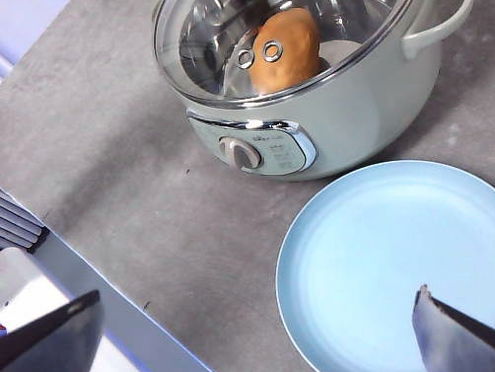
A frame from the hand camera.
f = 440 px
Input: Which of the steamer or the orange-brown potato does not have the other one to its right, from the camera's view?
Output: The steamer.
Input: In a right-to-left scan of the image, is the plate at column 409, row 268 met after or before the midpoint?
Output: Before.
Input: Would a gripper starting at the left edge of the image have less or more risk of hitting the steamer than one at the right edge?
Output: Less.
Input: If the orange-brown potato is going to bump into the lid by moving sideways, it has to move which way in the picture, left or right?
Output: Left.
